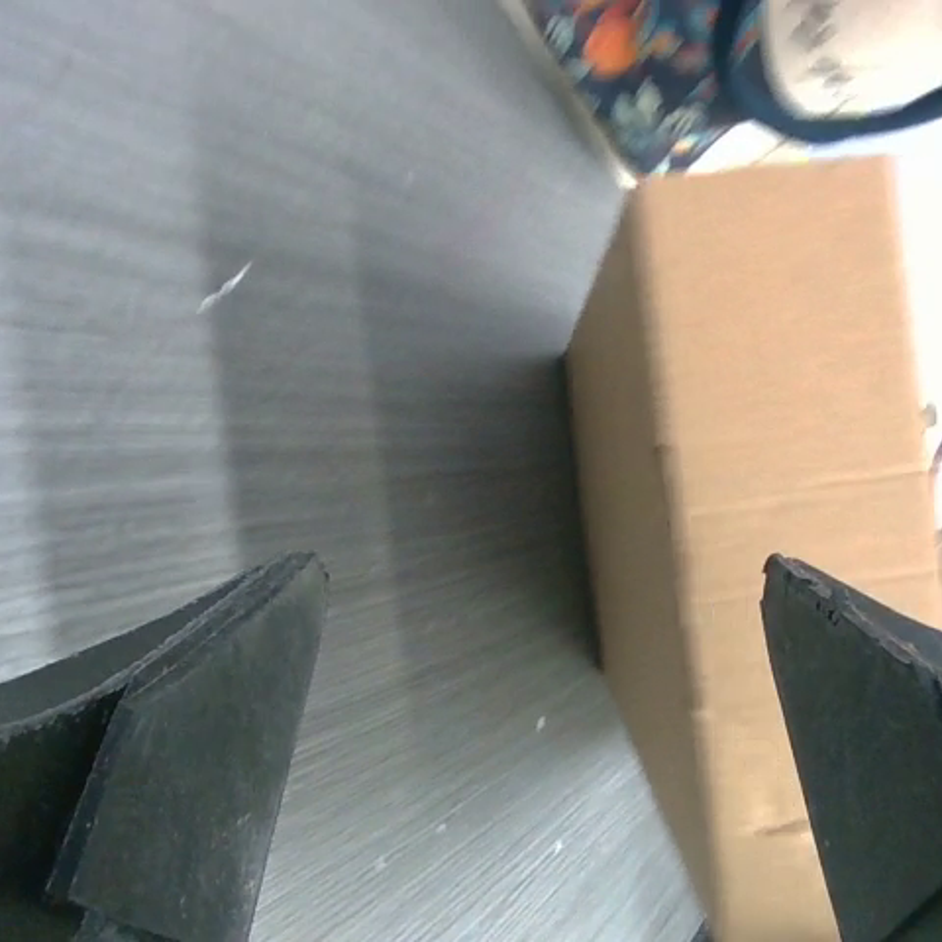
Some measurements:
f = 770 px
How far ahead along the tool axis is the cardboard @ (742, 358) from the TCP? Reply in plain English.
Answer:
To be level with the cardboard @ (742, 358), the gripper must still advance 5.1 cm.
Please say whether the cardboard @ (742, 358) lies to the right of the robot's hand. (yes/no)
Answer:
Yes.
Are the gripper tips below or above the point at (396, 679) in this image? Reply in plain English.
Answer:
The gripper tips appear above the point at (396, 679) in the image.
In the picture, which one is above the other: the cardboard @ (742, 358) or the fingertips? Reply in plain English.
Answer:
In the picture, the cardboard @ (742, 358) is above the fingertips.
